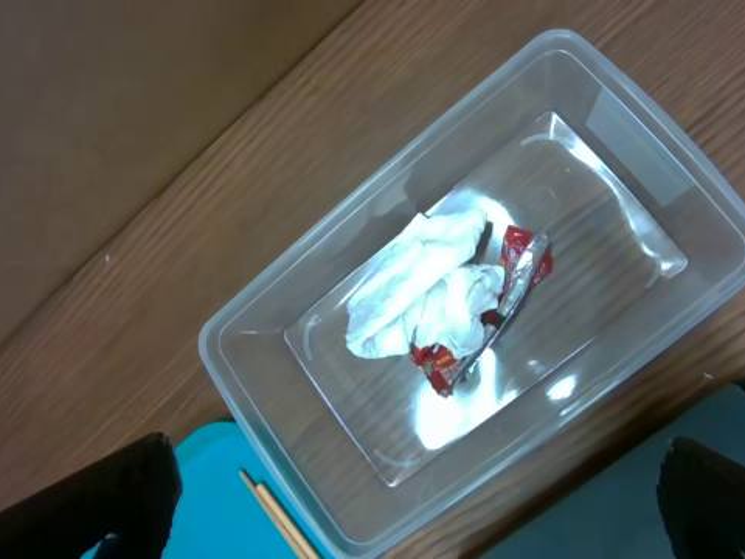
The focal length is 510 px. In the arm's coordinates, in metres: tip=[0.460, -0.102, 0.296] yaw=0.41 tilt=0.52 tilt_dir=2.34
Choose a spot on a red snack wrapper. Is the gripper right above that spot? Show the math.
Red snack wrapper: at (522, 260)
Where the gripper would land: (494, 344)
Offset right in the image ≈ 0.022 m
Offset up in the image ≈ 0.063 m
Image right, in the arm's axes = (cos(yaw), sin(yaw)) = (cos(0.41), sin(0.41)) = (0.917, 0.399)
Image up, in the arm's axes = (-sin(yaw), cos(yaw)) = (-0.399, 0.917)
Move = offset right × image right + offset up × image up = 0.022 × (0.917, 0.399) + 0.063 × (-0.399, 0.917) = (-0.005, 0.067) m
Target = tip + move = (0.460, -0.102) + (-0.005, 0.067) = (0.455, -0.035) m
Distance to move = √((-0.005)² + 0.067²) = 0.067 m
Lined up (within 0.02 m)? 0.067 ≥ 0.02, so no
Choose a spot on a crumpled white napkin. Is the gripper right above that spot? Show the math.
Crumpled white napkin: at (407, 288)
Where the gripper would land: (494, 344)
Offset right in the image ≈ -0.062 m
Offset up in the image ≈ 0.043 m
Image right, in the arm's axes = (cos(yaw), sin(yaw)) = (cos(0.41), sin(0.41)) = (0.917, 0.399)
Image up, in the arm's axes = (-sin(yaw), cos(yaw)) = (-0.399, 0.917)
Move = offset right × image right + offset up × image up = -0.062 × (0.917, 0.399) + 0.043 × (-0.399, 0.917) = (-0.074, 0.015) m
Target = tip + move = (0.460, -0.102) + (-0.074, 0.015) = (0.386, -0.087) m
Distance to move = √((-0.074)² + 0.015²) = 0.076 m
Lined up (within 0.02 m)? 0.076 ≥ 0.02, so no
